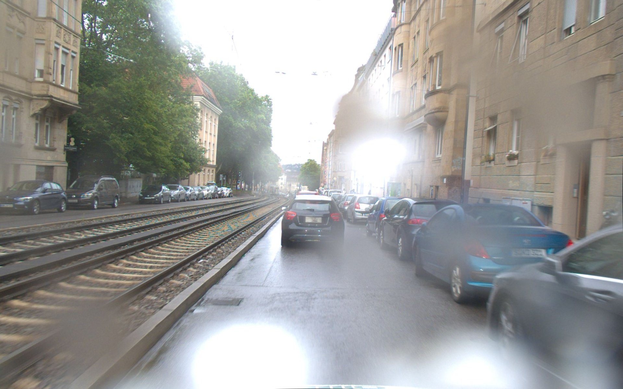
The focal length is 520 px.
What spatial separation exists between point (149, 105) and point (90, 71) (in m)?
7.18

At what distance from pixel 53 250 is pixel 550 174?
12.8 m

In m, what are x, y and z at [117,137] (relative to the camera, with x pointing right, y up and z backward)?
(-13.71, 3.51, -36.12)

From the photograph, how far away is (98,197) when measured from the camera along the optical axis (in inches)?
1139

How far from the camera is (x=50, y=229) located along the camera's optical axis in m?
15.1

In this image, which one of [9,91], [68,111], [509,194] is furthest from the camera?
[68,111]

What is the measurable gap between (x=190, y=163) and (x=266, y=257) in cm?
5380

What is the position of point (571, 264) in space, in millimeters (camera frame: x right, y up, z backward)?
(1933, -524, -3968)

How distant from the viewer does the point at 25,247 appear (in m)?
12.0

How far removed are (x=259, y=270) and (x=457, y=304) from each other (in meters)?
4.11

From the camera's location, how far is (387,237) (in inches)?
571

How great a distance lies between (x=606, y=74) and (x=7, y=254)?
13.7 meters

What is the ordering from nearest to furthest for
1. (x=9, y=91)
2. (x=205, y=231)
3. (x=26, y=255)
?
(x=26, y=255)
(x=205, y=231)
(x=9, y=91)

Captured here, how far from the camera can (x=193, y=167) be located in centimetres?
6348

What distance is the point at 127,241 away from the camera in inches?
513

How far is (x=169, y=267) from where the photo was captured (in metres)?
10.7

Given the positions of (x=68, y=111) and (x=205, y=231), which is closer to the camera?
(x=205, y=231)

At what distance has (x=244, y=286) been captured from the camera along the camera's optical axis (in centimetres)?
850

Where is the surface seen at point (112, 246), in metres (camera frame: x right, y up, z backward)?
(-4.65, -1.19, -11.91)

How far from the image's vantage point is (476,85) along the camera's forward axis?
81.5 feet

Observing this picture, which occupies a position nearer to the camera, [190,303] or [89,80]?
[190,303]

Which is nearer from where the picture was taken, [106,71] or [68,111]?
[68,111]

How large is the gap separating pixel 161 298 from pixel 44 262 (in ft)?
10.3
